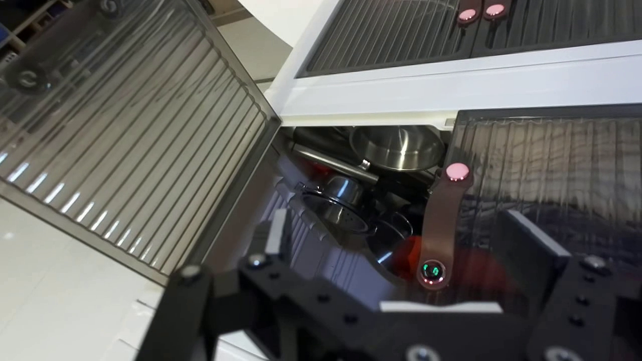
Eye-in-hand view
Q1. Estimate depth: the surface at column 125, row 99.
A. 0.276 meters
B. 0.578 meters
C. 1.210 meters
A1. A

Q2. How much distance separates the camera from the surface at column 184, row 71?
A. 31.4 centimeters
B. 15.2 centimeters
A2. A

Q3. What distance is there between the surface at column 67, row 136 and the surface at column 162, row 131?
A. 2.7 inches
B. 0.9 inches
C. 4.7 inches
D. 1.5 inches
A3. A

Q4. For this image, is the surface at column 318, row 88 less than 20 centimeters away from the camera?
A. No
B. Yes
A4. A

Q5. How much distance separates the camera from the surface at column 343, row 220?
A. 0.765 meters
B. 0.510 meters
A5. B

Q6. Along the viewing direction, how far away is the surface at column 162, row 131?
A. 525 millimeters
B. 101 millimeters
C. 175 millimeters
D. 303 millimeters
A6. D

